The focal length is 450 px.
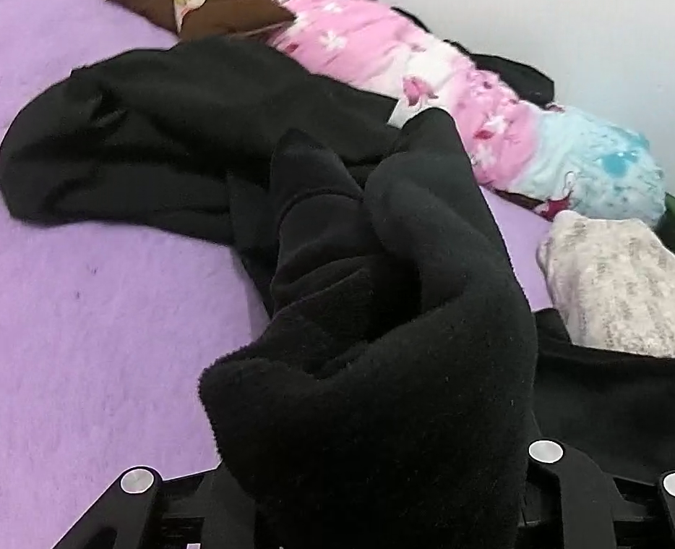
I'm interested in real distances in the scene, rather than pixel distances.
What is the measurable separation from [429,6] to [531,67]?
33.0cm

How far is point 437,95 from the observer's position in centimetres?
79.8

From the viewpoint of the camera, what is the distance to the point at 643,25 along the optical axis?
0.885 m

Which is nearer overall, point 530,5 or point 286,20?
point 286,20

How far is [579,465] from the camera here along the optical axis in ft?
0.229

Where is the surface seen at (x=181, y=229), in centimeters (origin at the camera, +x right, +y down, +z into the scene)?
(-13.8, -3.8, 37.6)

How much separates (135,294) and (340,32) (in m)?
0.712

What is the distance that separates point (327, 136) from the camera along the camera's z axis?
0.434 meters

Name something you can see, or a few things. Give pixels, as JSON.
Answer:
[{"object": "black garment", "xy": [387, 372]}]

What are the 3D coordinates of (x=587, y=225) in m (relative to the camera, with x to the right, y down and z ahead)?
(0.400, -0.080, 0.641)

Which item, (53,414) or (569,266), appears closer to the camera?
(53,414)

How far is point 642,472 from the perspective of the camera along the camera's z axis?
288 mm

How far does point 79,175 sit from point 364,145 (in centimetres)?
27.5

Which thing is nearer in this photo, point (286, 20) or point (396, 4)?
point (286, 20)

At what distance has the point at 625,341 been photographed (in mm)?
388

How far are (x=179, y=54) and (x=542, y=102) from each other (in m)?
0.843

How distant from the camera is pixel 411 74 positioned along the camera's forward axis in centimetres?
80.3

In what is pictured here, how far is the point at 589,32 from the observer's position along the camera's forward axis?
0.957 meters
